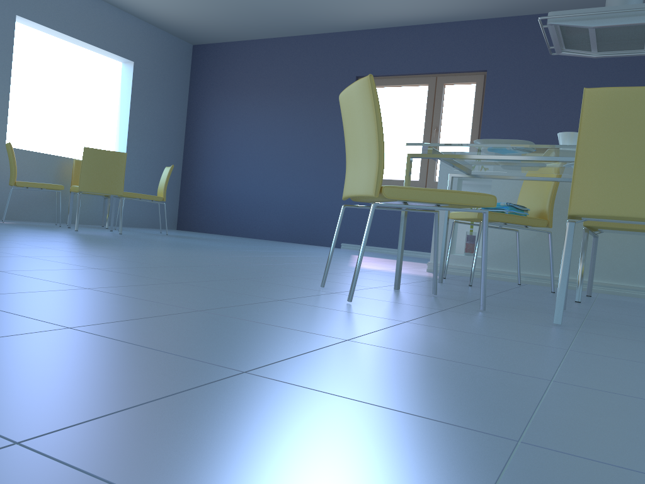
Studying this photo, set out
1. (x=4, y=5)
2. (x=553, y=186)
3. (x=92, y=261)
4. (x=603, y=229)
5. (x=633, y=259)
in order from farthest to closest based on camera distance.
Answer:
(x=4, y=5) > (x=633, y=259) > (x=553, y=186) > (x=603, y=229) > (x=92, y=261)

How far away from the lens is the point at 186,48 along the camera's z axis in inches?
292

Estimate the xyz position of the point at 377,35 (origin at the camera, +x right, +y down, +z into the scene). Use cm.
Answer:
(62, -231, 626)

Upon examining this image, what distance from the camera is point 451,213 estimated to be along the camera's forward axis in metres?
3.13

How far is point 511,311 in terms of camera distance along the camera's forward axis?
189 cm

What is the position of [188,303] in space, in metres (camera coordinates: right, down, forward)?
(-0.34, 0.16, 1.41)

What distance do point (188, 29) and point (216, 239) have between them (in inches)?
115

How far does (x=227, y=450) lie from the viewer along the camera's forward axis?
540 mm

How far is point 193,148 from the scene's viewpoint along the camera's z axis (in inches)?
295

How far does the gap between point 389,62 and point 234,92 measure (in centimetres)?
213

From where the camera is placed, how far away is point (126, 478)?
0.47m

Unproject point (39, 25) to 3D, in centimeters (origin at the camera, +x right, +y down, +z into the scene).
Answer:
(-285, -218, 563)

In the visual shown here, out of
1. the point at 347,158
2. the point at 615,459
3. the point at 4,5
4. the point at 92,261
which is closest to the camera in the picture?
the point at 615,459

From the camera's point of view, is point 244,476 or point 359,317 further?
point 359,317

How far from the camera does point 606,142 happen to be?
162 cm

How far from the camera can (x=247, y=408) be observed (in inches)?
26.3

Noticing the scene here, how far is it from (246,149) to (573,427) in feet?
21.8

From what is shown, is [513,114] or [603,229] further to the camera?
[513,114]

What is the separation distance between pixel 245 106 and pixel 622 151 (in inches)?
235

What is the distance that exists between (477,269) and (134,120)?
4.89m

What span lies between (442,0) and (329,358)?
521 cm

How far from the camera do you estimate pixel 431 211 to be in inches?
83.8

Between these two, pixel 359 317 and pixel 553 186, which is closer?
pixel 359 317
